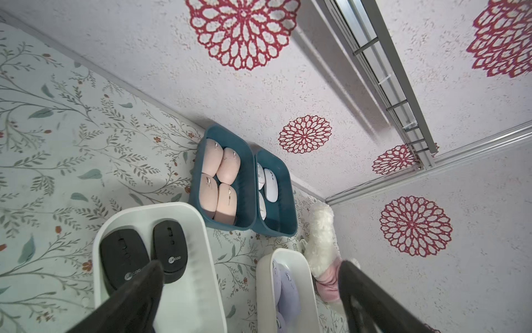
False or true: from the camera, it is false that the lilac mouse seen at <289, 304> is left of the black mouse seen at <170, 252>?
Answer: true
If a person has spotted the lilac mouse seen at <289, 304>, is looking leftward in the picture the right advice for finding the black mouse seen at <170, 252>?
Answer: yes
